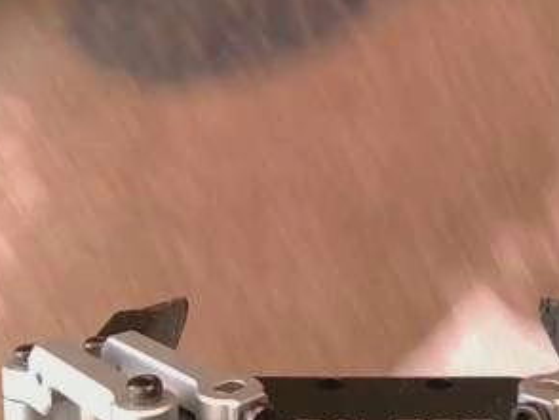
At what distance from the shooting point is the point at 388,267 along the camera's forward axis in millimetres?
485

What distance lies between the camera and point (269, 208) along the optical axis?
1.769 ft

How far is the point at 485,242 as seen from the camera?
18.68 inches

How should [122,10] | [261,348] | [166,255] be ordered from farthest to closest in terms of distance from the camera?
[122,10] → [166,255] → [261,348]

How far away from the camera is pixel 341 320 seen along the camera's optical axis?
0.474 metres

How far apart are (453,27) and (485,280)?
22.9 centimetres

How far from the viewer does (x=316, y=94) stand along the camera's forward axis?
1.928 feet

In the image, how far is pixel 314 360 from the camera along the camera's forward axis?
0.464 metres

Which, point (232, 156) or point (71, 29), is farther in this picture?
point (71, 29)

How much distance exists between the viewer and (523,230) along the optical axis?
471 mm

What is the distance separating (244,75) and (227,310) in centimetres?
21.7

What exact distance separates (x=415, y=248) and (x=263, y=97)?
194 millimetres

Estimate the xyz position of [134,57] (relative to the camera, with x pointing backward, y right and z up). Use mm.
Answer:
(-680, -132, 140)

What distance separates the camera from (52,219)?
59.5cm

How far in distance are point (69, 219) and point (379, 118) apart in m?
0.251

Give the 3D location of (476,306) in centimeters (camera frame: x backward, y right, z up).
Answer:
(-45.0, 11.9, -5.8)

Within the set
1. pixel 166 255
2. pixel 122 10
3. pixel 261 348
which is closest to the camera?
pixel 261 348

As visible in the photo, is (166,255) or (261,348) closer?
(261,348)

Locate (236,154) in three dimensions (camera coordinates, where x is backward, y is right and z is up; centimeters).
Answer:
(-57.7, -3.2, 4.3)

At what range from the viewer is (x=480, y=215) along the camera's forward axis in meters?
0.486

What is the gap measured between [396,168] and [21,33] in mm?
434

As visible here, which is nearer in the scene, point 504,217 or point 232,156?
point 504,217

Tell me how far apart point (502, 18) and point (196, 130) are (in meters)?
0.263
